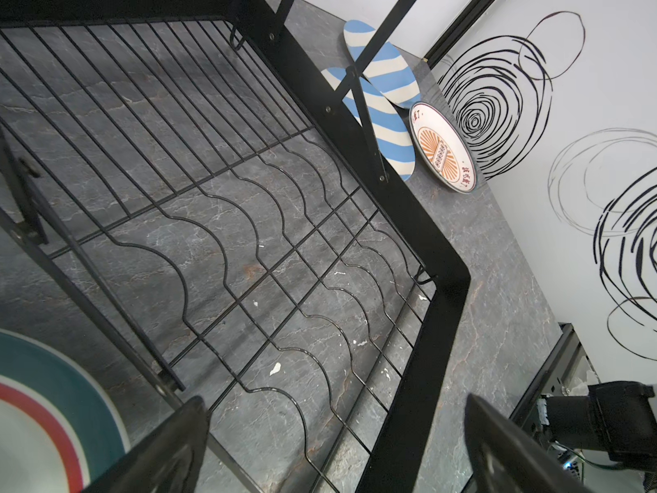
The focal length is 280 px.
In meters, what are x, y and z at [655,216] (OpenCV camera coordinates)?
(0.614, -0.053, 0.492)

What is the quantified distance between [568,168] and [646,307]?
29.8 cm

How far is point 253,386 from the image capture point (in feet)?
0.71

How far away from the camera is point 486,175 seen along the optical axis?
0.71m

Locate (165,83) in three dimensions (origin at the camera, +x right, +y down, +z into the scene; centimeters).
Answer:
(-15.4, -14.4, 26.6)

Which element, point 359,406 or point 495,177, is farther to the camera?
point 495,177

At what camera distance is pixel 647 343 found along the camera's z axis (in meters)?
0.52

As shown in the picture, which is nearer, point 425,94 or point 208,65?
point 208,65

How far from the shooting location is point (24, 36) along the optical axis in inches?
8.57

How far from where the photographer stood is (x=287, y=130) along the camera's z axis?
0.34 m

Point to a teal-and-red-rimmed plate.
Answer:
(10, 406)

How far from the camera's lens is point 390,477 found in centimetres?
20.4

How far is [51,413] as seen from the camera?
5.96 inches

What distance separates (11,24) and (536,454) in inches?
14.95

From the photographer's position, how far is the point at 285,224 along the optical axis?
0.911ft

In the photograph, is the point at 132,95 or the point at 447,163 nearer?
the point at 132,95

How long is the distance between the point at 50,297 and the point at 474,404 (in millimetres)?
237

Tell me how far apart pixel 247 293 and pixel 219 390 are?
68mm
